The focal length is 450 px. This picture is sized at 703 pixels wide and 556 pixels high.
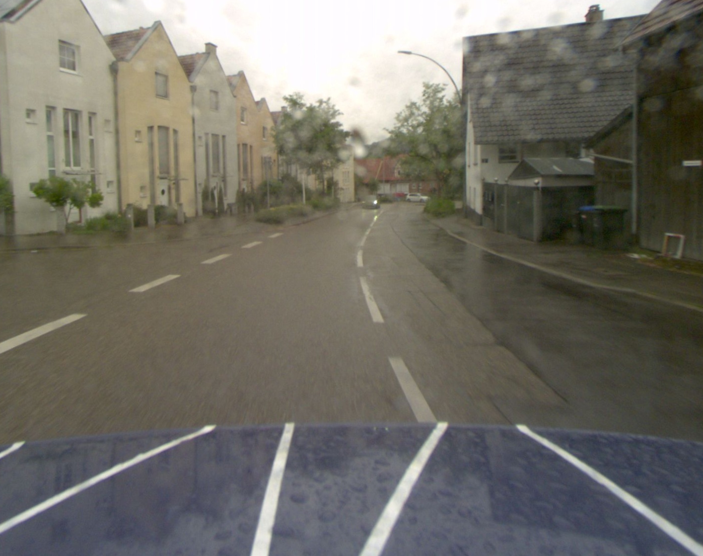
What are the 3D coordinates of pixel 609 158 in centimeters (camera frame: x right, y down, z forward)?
(677, -328, 1281)

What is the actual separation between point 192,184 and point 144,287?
17513 millimetres

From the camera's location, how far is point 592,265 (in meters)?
10.9

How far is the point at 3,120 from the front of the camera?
536 inches

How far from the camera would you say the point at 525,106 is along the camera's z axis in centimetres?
1966

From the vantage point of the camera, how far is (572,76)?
20.1 m

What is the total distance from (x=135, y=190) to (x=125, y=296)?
1414 centimetres

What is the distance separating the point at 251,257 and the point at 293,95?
16.9 m

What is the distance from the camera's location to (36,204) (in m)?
15.1

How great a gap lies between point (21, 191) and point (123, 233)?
384 cm

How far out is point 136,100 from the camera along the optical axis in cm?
1870

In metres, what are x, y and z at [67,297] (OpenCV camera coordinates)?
(-4.81, 0.36, 7.19)

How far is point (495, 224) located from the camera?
1821cm

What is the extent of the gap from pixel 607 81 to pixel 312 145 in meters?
15.3

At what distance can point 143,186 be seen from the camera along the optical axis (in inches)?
784

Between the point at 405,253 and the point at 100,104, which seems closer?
the point at 405,253

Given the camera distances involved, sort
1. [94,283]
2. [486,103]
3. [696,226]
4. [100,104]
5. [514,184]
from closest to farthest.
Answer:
[94,283]
[696,226]
[514,184]
[100,104]
[486,103]

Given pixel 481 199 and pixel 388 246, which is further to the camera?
pixel 481 199

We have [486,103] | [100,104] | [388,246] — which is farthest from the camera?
[486,103]

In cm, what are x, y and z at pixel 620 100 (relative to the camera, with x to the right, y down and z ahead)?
(1077, -732, 1906)

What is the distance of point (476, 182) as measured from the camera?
71.9 feet

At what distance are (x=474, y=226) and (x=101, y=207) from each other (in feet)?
53.7
